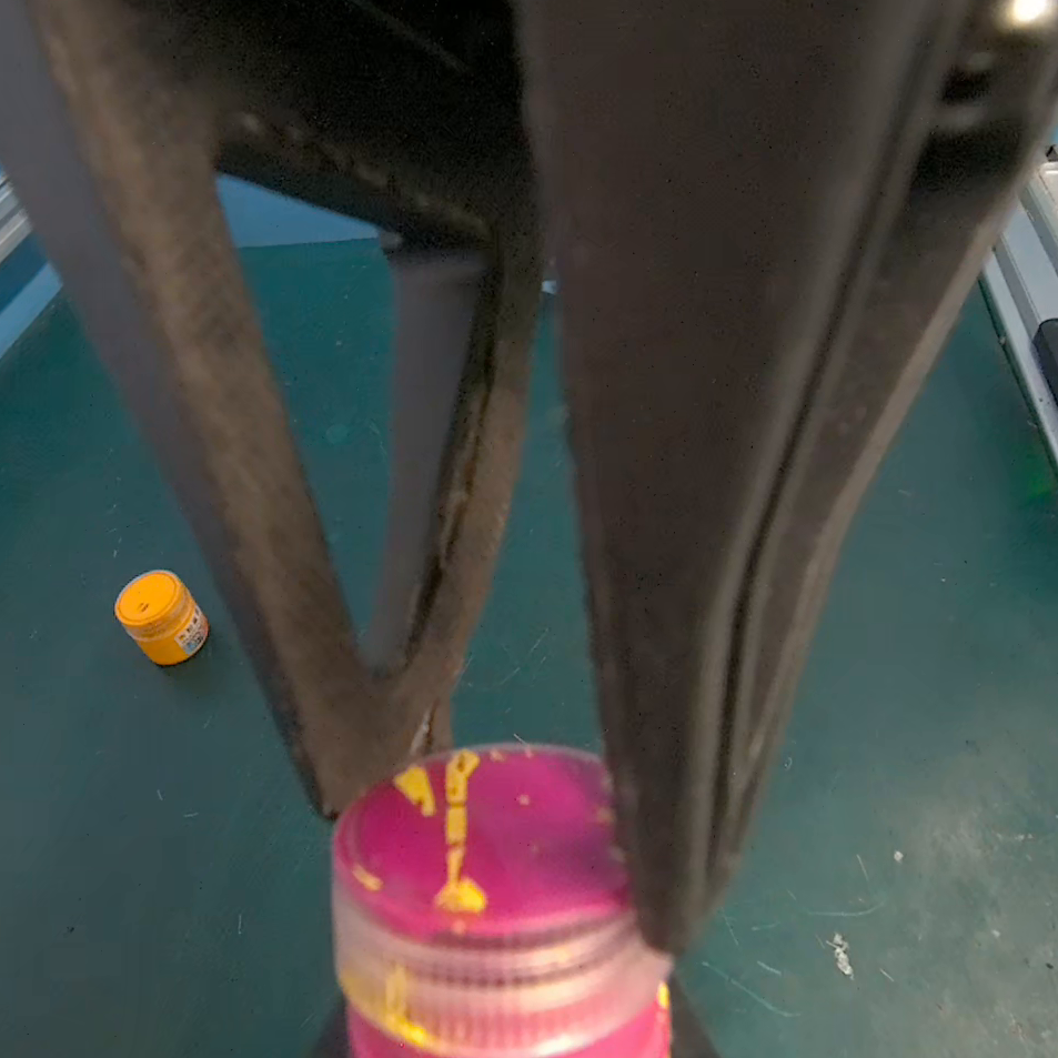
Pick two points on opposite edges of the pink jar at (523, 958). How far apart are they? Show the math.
Actual size ≈ 3.1 cm
Opposite edges: (335, 958), (668, 958)
Size in pixels = 668 - 335 = 333 px
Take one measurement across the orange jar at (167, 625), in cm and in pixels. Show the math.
Actual size ≈ 4.4 cm
Opposite edges: (136, 578), (189, 658)
Size in pixels = sqrt((189 - 136)^2 + (658 - 578)^2) = 96 px
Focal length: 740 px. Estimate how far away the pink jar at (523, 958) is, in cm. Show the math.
Depth = focal length * actual size / size in pixels = 740 * 3.1 / 333 = 6.9 cm
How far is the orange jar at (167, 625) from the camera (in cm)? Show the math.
Depth = focal length * actual size / size in pixels = 740 * 4.4 / 96 = 33.9 cm
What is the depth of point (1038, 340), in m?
0.425
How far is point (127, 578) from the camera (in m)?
0.414
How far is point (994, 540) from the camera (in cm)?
35.7
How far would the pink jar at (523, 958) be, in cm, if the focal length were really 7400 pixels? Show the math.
Depth = focal length * actual size / size in pixels = 7400 * 3.1 / 333 = 68.9 cm
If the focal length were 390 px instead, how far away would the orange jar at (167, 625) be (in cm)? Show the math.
Depth = focal length * actual size / size in pixels = 390 * 4.4 / 96 = 17.9 cm
